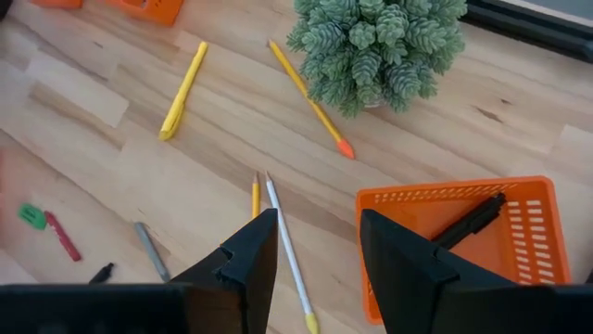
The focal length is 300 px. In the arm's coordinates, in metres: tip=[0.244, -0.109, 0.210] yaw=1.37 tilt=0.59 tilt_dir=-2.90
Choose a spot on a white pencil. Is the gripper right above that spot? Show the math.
White pencil: at (309, 315)
Where the gripper would land: (361, 221)
Gap right in the image ~ -0.056 m
Gap up in the image ~ -0.097 m
Image right, in the arm's axes = (cos(yaw), sin(yaw)) = (cos(1.37), sin(1.37)) = (0.199, 0.980)
Image up, in the arm's axes = (-sin(yaw), cos(yaw)) = (-0.980, 0.199)
Move = gap right * image right + gap up * image up = -0.056 * (0.199, 0.980) + (-0.097) * (-0.980, 0.199) = (0.084, -0.074) m
Target = tip + move = (0.244, -0.109) + (0.084, -0.074) = (0.328, -0.183) m
Length of the move = sqrt(0.084**2 + (-0.074)**2) = 0.112 m
Lined up (within 0.02 m)? 0.112 >= 0.02, so no
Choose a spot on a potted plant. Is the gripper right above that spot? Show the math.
Potted plant: at (377, 44)
Where the gripper would land: (361, 221)
Gap right in the image ~ 0.023 m
Gap up in the image ~ 0.127 m
Image right, in the arm's axes = (cos(yaw), sin(yaw)) = (cos(1.37), sin(1.37)) = (0.199, 0.980)
Image up, in the arm's axes = (-sin(yaw), cos(yaw)) = (-0.980, 0.199)
Move = gap right * image right + gap up * image up = 0.023 * (0.199, 0.980) + 0.127 * (-0.980, 0.199) = (-0.120, 0.048) m
Target = tip + move = (0.244, -0.109) + (-0.120, 0.048) = (0.124, -0.061) m
Length of the move = sqrt((-0.120)**2 + 0.048**2) = 0.129 m
Lined up (within 0.02 m)? 0.129 >= 0.02, so no
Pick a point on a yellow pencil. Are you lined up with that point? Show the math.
Yellow pencil: at (170, 126)
Where the gripper would land: (361, 221)
Gap right in the image ~ -0.230 m
Gap up in the image ~ 0.116 m
Image right, in the arm's axes = (cos(yaw), sin(yaw)) = (cos(1.37), sin(1.37)) = (0.199, 0.980)
Image up, in the arm's axes = (-sin(yaw), cos(yaw)) = (-0.980, 0.199)
Move = gap right * image right + gap up * image up = -0.230 * (0.199, 0.980) + 0.116 * (-0.980, 0.199) = (-0.159, -0.202) m
Target = tip + move = (0.244, -0.109) + (-0.159, -0.202) = (0.085, -0.311) m
Length of the move = sqrt((-0.159)**2 + (-0.202)**2) = 0.257 m
Lined up (within 0.02 m)? 0.257 >= 0.02, so no
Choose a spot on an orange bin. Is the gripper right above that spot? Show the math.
Orange bin: at (515, 249)
Where the gripper would land: (361, 221)
Gap right in the image ~ 0.139 m
Gap up in the image ~ -0.025 m
Image right, in the arm's axes = (cos(yaw), sin(yaw)) = (cos(1.37), sin(1.37)) = (0.199, 0.980)
Image up, in the arm's axes = (-sin(yaw), cos(yaw)) = (-0.980, 0.199)
Move = gap right * image right + gap up * image up = 0.139 * (0.199, 0.980) + (-0.025) * (-0.980, 0.199) = (0.052, 0.131) m
Target = tip + move = (0.244, -0.109) + (0.052, 0.131) = (0.296, 0.022) m
Length of the move = sqrt(0.052**2 + 0.131**2) = 0.141 m
Lined up (within 0.02 m)? 0.141 >= 0.02, so no
